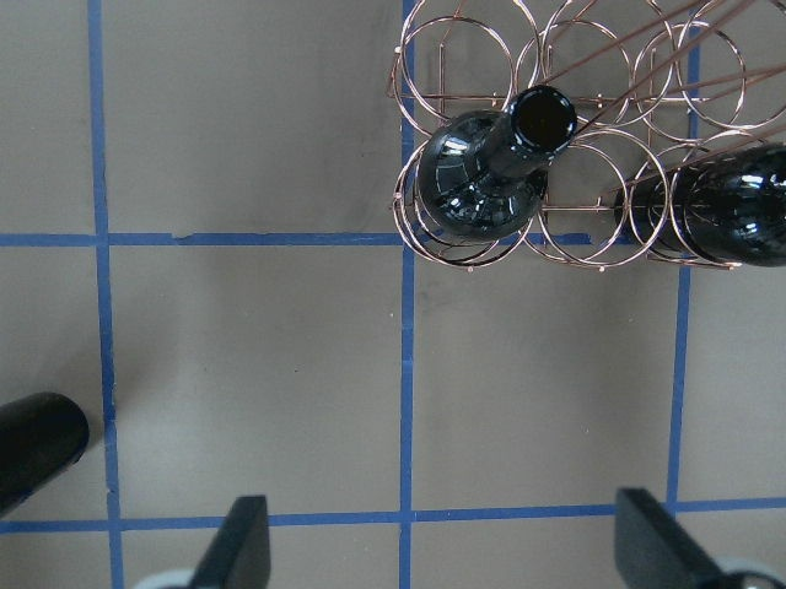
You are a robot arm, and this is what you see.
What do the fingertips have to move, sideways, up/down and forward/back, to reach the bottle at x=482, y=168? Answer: 0.029 m right, 0.108 m up and 0.124 m forward to get there.
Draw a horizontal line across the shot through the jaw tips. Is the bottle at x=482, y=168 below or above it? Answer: The bottle at x=482, y=168 appears above the jaw tips in the shot.
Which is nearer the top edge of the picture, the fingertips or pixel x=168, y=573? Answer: The fingertips are closer to the top edge than pixel x=168, y=573.
